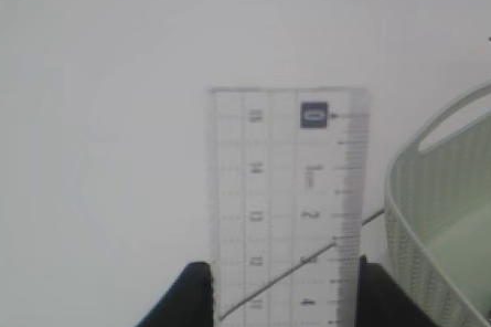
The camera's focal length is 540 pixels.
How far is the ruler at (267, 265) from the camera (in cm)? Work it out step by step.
Actual size: about 3.1 cm
Edge pixels: (214, 265), (356, 265)
Size in pixels = 356 - 214 = 142 px
Distance = focal length * actual size / size in pixels = 540 * 3.1 / 142 = 11.8 cm
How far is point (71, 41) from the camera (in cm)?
47.9
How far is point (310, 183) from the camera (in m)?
0.11
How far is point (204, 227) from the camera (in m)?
0.35
